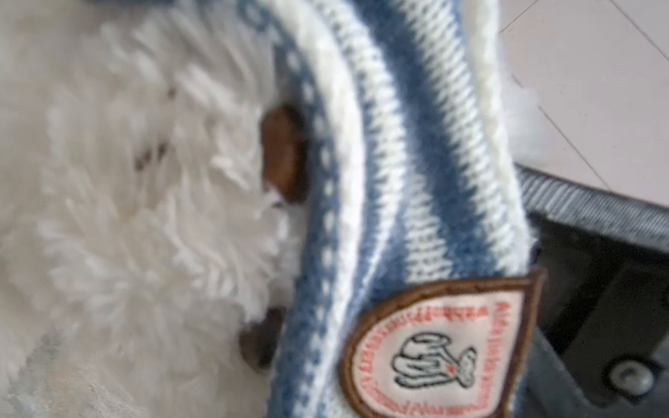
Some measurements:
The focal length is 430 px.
What's the camera's distance to the surface at [347, 190]?
a. 3.1 cm b. 6.4 cm
b. 6.4 cm
Checking: how far is the surface at [311, 201] from the crest badge at [439, 355]?
a. 4.0 cm b. 2.1 cm c. 7.4 cm
a. 4.0 cm
Is the surface at [296, 345] at a shallower depth than the surface at [628, 39]?
a. Yes b. No
a. Yes
